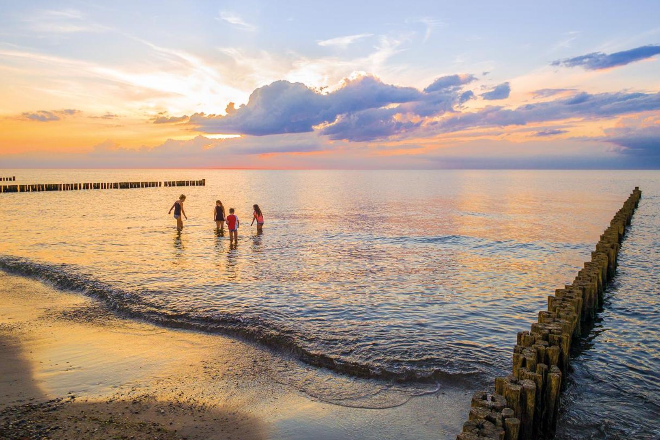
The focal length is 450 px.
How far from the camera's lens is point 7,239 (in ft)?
95.2

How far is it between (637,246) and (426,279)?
19.3 m

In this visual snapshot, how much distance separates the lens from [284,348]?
11873 millimetres

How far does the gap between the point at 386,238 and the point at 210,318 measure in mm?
20606

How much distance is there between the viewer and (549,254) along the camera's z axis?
26.8 m

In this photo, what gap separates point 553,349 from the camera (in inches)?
338

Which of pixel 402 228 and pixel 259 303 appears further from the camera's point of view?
pixel 402 228

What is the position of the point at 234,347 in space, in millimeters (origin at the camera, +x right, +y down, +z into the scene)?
(-2452, 3293, 11783)

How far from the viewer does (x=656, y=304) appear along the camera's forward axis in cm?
1670

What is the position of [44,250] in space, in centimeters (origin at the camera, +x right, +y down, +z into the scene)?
(-1578, 168, 2528)

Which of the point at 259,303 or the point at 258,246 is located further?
the point at 258,246

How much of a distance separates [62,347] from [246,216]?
39279 millimetres

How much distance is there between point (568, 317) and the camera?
10.7 meters

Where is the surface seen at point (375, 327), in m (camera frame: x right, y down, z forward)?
(1.36, 3.19, 13.48)

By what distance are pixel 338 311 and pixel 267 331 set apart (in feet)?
9.69

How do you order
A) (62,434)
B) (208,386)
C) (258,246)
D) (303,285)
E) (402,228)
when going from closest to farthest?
(62,434) → (208,386) → (303,285) → (258,246) → (402,228)

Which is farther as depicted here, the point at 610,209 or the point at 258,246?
the point at 610,209

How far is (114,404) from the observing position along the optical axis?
8.37 meters

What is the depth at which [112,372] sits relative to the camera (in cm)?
980

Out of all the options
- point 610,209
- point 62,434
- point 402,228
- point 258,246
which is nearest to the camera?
point 62,434

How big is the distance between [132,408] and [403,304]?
32.6ft

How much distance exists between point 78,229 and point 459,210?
4174 cm

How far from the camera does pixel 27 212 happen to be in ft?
157
